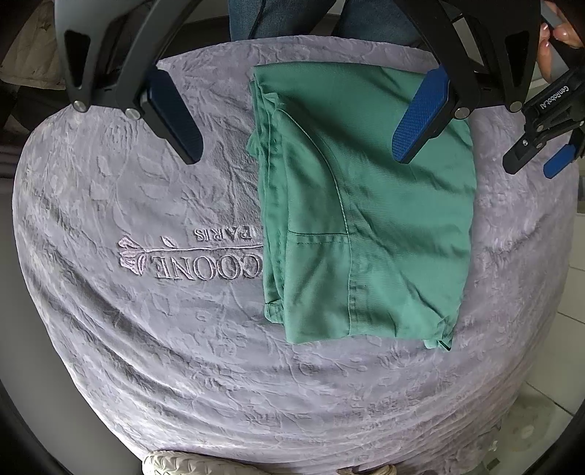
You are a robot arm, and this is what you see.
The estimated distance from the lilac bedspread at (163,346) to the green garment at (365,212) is 0.306 m.
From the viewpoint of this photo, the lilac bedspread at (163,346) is 0.238 m away.
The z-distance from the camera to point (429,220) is 0.212 m.
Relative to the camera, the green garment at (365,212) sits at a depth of 0.199 m.
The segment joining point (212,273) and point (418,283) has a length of 0.230 m.
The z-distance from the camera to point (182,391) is 0.249 m.
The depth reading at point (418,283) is 0.223 m.
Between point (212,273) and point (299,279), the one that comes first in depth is point (299,279).
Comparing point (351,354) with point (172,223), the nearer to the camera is point (172,223).
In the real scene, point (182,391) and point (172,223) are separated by 0.272 m, point to point.
